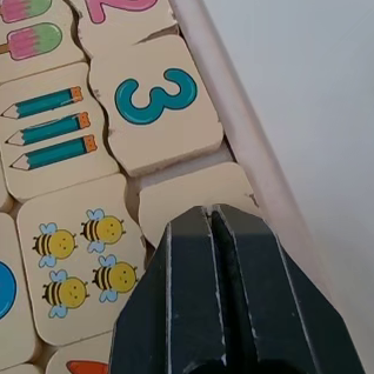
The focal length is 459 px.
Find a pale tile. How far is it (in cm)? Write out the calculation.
Position in the image: (193, 189)
Edge pixels: (139, 215), (248, 184)
Apparent size = √((248 − 139)² + (215 − 184)²) = 113 px
Physical size ≈ 2.7 cm
Depth = focal length × physical size / apparent size = 459 × 2.7 / 113 = 11.0 cm
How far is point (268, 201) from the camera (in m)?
0.109
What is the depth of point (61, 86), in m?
0.122
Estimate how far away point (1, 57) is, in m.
0.126
